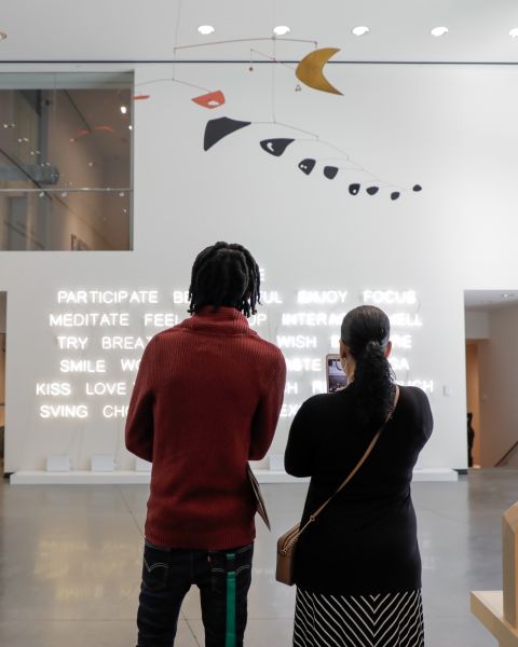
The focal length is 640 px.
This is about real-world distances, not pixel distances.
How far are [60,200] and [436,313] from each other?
5.41 m

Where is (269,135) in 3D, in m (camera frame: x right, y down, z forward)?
(0.14, -2.61, 8.83)

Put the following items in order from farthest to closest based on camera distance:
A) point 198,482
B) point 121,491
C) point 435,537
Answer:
point 121,491, point 435,537, point 198,482

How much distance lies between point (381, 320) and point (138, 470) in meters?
7.13

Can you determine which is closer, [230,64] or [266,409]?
[266,409]

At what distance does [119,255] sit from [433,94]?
4927mm

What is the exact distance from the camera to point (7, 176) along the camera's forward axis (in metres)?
8.98

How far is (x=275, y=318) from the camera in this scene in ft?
28.1

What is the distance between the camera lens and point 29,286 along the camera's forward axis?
856cm

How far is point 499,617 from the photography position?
1193 millimetres

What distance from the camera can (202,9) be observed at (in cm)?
764

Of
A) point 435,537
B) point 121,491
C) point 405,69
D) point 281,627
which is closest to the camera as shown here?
point 281,627

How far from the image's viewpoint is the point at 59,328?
335 inches

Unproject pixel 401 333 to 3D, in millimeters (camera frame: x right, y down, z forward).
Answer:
(1940, 139, 8641)

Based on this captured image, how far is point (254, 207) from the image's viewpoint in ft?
28.5

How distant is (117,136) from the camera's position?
358 inches

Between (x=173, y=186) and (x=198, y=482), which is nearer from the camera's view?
(x=198, y=482)

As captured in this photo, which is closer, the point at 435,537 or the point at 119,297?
the point at 435,537

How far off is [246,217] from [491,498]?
15.3ft

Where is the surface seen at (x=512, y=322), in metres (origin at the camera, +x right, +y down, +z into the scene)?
(4.24, -0.01, 10.68)

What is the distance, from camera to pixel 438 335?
8695mm

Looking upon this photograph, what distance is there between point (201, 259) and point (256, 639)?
7.48ft

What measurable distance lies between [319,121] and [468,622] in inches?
278
